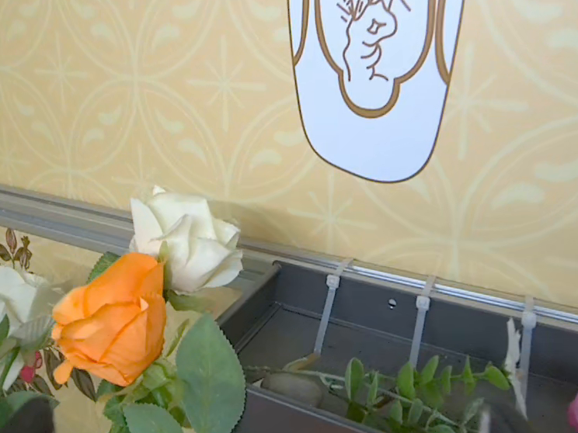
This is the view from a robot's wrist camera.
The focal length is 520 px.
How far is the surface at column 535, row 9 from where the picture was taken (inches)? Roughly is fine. 12 in.
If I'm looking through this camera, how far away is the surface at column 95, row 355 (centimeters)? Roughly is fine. 27 cm.
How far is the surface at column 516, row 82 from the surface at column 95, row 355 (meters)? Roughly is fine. 0.29 m.
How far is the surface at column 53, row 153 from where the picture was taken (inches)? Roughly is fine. 20 in.
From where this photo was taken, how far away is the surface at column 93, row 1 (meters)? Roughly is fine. 0.43 m.
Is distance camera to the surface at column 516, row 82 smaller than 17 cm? No.
